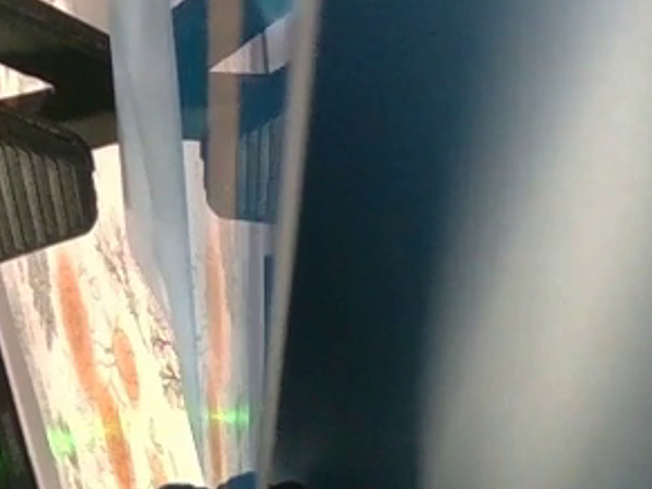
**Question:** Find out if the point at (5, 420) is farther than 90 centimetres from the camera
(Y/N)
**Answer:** N

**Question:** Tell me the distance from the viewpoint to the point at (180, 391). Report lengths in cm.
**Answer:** The camera is 17 centimetres from the point at (180, 391).

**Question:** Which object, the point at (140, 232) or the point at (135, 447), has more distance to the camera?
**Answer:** Farther: the point at (135, 447)

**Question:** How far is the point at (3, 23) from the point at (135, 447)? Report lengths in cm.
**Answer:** My estimate is 11 centimetres.

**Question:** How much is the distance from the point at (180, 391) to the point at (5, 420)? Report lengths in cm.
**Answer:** 28 centimetres

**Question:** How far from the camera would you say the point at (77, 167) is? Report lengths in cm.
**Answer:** Roughly 13 centimetres.

